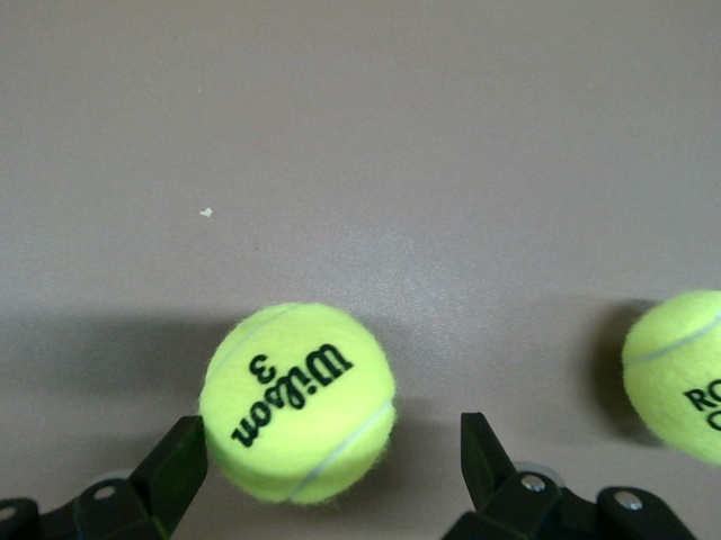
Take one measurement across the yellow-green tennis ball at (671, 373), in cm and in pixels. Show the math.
Actual span: about 5.7 cm
Edge pixels: (671, 299), (671, 446)
Span in pixels = 446 - 299 = 147 px
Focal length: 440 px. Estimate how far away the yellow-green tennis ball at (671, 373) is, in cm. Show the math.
Depth = focal length * actual span / span in pixels = 440 * 5.7 / 147 = 17.1 cm
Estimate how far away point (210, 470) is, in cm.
17.7
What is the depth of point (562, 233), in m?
0.209
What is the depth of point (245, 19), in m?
0.203
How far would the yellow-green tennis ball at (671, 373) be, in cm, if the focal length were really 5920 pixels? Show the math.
Depth = focal length * actual span / span in pixels = 5920 * 5.7 / 147 = 229.6 cm
